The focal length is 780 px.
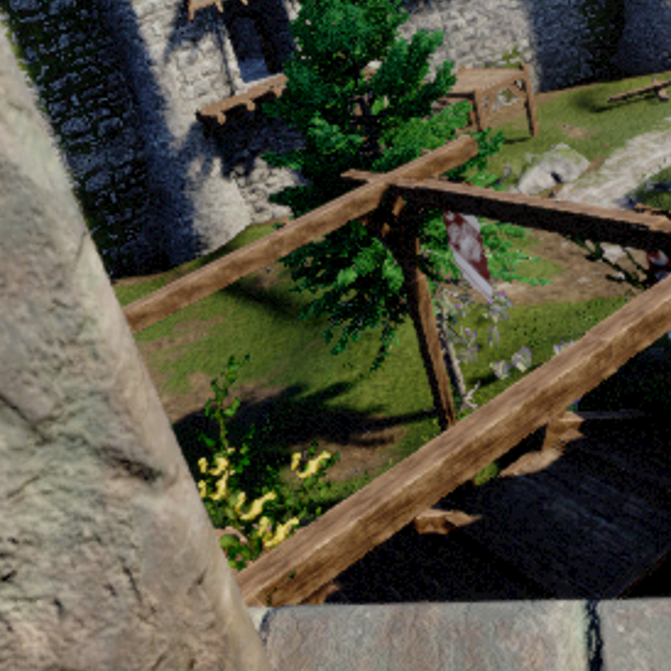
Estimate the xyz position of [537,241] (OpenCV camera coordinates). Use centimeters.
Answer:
(677, -332, 2717)

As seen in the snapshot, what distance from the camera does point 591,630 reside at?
3.44ft

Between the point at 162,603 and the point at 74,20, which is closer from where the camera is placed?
the point at 162,603

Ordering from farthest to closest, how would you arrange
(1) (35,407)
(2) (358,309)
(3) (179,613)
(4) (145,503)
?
(2) (358,309) > (3) (179,613) > (4) (145,503) > (1) (35,407)

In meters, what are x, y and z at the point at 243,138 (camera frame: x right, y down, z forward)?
(-3.96, -8.42, 32.36)

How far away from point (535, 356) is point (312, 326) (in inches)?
297

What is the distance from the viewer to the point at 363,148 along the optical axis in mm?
15916

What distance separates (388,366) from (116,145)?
690 inches

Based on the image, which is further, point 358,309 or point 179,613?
point 358,309

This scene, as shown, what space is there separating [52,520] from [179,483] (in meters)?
0.14

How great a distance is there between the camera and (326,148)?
15537 mm

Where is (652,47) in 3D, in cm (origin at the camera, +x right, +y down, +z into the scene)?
(1565, -1448, 3944)

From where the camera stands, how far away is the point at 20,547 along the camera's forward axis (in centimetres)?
69

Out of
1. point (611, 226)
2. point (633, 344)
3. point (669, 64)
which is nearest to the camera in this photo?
point (633, 344)

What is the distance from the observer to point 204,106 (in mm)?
30539

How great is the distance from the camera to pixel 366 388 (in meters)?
20.6

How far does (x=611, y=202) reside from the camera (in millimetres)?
28443

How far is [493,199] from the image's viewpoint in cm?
1069

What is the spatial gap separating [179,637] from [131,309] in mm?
10228

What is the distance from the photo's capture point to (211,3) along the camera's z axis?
1129 inches

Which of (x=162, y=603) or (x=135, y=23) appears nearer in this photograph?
(x=162, y=603)

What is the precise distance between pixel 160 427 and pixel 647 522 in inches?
511

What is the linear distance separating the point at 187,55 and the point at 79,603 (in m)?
31.4
